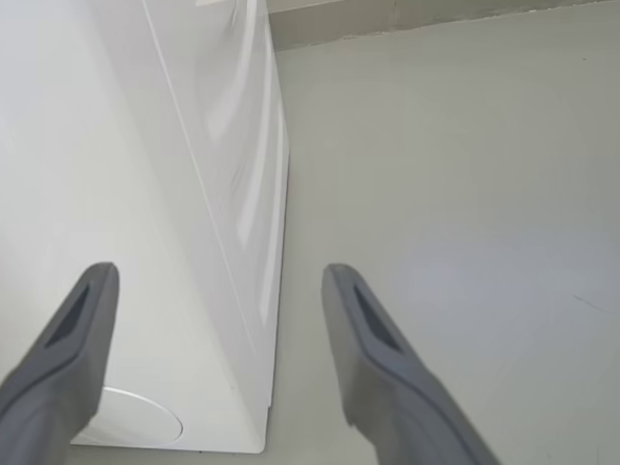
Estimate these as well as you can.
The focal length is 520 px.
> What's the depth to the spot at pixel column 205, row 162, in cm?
26.7 centimetres
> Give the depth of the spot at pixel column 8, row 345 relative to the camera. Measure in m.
0.288 metres
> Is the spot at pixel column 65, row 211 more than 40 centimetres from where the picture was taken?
no
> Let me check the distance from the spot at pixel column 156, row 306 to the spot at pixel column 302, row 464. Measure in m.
0.218 metres
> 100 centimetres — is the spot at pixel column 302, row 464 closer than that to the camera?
yes
